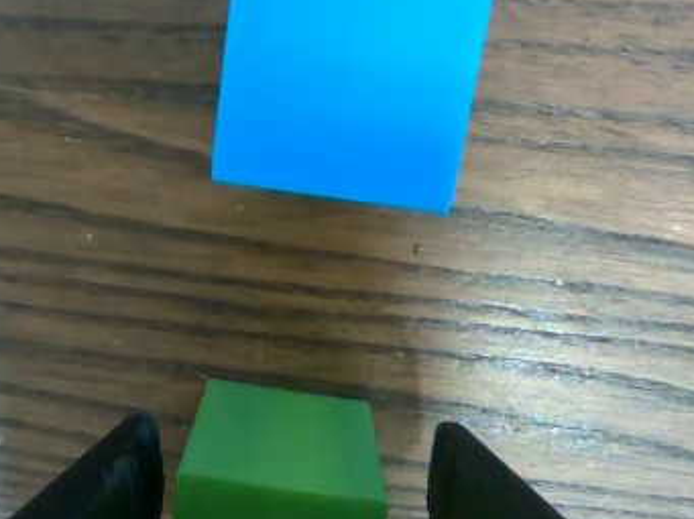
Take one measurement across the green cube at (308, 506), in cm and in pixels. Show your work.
Real span ≈ 2.5 cm
Edges: (175, 491), (385, 515)
Span in the image = √((385 - 175)² + (515 - 491)²) = 211 px
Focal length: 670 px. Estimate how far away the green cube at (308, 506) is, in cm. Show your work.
Distance from the camera = focal length · real span / span in the image = 670 · 2.5 / 211 = 7.9 cm
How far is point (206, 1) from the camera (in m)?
0.092
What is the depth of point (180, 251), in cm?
10.1
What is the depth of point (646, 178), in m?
0.097
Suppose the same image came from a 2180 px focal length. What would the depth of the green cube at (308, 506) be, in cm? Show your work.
Distance from the camera = focal length · real span / span in the image = 2180 · 2.5 / 211 = 25.8 cm
